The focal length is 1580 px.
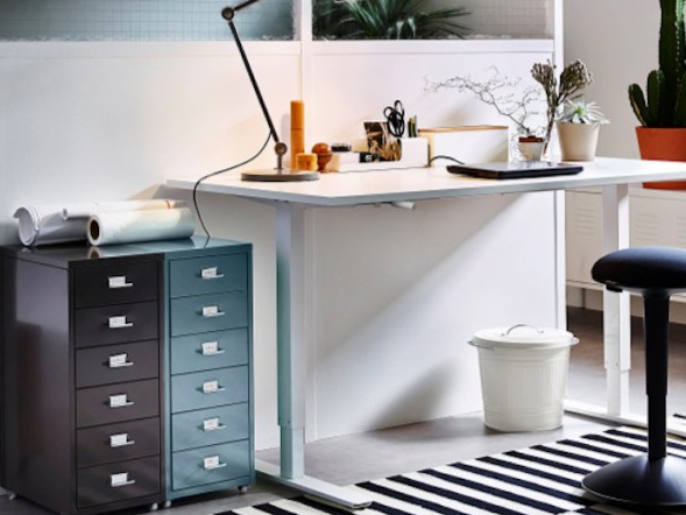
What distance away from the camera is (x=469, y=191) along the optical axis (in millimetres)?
4534

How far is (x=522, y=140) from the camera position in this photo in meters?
5.22

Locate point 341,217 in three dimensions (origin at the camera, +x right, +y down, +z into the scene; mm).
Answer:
(-4, -134, 5257)

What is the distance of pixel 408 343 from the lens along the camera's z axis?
548 centimetres

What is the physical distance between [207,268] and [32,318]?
0.51 metres

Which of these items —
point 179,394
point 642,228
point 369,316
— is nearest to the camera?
point 179,394

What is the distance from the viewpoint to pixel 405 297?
5.46m

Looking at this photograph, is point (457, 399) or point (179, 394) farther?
point (457, 399)

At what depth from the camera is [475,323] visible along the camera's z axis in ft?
18.7

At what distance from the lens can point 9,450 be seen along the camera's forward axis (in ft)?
15.1

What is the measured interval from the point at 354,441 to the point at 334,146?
0.99 m

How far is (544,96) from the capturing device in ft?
19.1

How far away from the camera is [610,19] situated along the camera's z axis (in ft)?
24.9

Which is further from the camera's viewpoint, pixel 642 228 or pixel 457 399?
pixel 642 228

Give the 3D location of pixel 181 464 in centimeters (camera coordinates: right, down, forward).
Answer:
(-46, 59, 447)

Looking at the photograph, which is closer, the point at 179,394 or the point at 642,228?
the point at 179,394

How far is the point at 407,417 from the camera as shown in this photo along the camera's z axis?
551 centimetres

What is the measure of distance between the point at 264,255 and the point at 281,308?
1.67 feet

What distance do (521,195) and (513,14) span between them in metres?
0.67

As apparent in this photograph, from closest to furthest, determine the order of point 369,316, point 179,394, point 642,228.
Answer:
1. point 179,394
2. point 369,316
3. point 642,228

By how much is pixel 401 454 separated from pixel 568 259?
107 inches

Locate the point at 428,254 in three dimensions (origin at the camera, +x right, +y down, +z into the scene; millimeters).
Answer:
(297, -10, 5512)

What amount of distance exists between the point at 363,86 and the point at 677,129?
2.19 m
